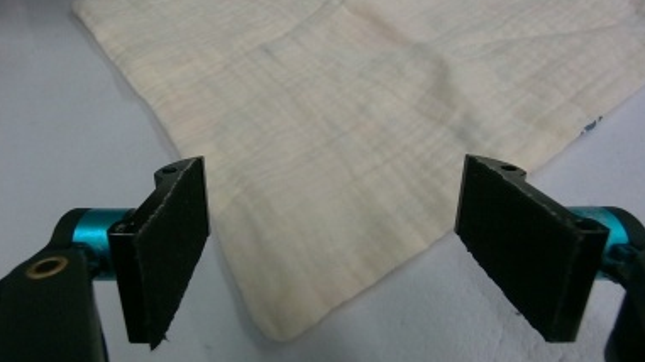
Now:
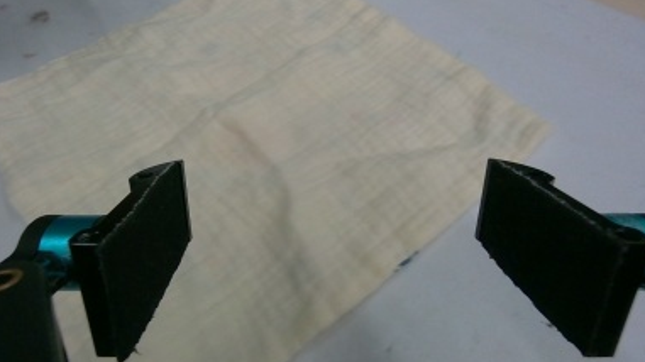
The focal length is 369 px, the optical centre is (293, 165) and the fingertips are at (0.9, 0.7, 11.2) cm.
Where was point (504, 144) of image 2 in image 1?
out of view
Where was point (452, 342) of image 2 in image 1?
out of view
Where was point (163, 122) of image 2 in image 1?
[281, 15]
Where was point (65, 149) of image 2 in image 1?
[178, 38]
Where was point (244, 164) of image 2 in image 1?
[380, 46]
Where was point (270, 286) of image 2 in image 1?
[436, 149]
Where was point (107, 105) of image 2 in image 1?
[216, 4]
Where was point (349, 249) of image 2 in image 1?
[519, 116]
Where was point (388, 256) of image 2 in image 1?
[569, 120]
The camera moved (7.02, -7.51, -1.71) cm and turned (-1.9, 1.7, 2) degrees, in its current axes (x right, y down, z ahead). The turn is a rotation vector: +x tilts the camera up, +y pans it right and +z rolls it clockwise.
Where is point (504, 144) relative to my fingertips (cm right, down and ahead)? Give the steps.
In image 1: out of view, so can't triangulate
Depth by eye ≈ 21.1 cm
Right of the camera = (x − centre x) × depth / focal length = (504 − 293) × 21.1 / 369 = 12.1 cm
Down from the camera = (y − centre y) × depth / focal length = (144 − 165) × 21.1 / 369 = -1.2 cm
From the fingertips = (right, down, depth) − fingertips = (12.1, -1.2, 21.1) − (0.9, 0.7, 11.2) = (11.2, -1.9, 9.9) cm
Would closing now pinch that exact spot? no
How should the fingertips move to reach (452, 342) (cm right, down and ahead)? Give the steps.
In image 1: out of view, so can't triangulate
Depth by eye ≈ 16.0 cm
Right of the camera ≈ 7.0 cm
Down from the camera ≈ 7.8 cm
From the fingertips = (right, down, depth) − fingertips = (7.0, 7.8, 16.0) − (0.9, 0.7, 11.2) = (6.1, 7.1, 4.8) cm
Would closing now pinch that exact spot? no
